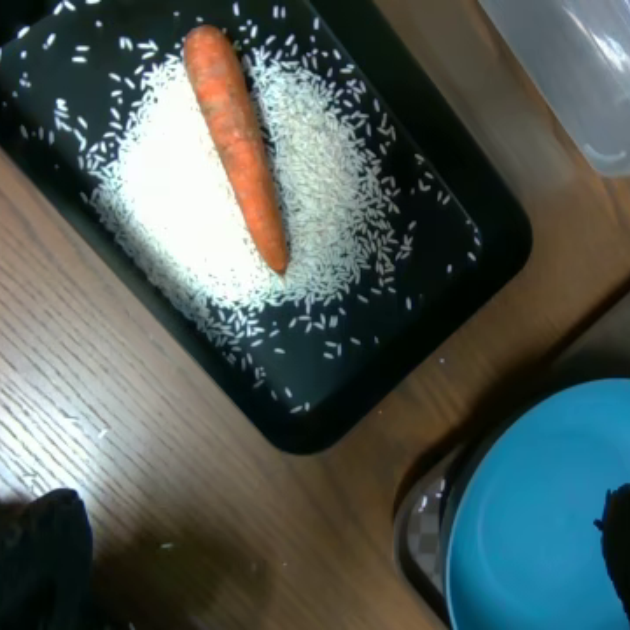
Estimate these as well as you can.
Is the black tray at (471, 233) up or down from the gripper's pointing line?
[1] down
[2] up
[1] down
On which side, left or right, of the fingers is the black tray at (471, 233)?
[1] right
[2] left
[1] right
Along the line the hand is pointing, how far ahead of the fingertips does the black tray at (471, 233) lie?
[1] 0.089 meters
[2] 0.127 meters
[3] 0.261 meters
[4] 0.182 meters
[3] 0.261 meters
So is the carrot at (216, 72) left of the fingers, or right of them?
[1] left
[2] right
[1] left
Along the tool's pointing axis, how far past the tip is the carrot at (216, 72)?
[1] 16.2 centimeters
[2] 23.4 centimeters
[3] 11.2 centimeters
[2] 23.4 centimeters
